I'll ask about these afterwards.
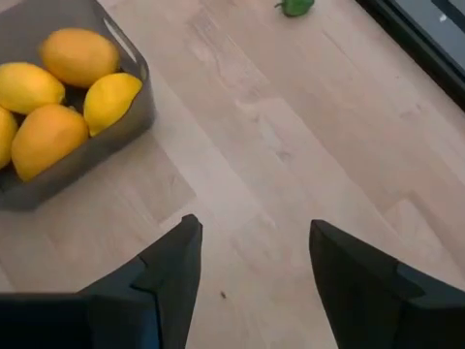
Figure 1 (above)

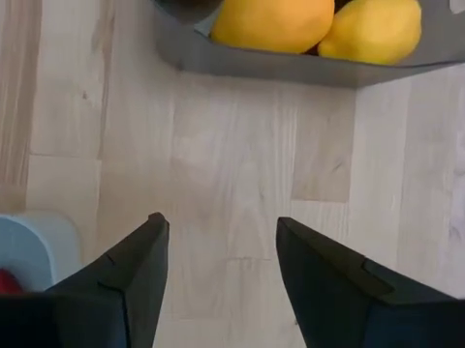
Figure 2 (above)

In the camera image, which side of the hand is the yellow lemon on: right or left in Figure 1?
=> left
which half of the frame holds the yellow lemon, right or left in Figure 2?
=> right
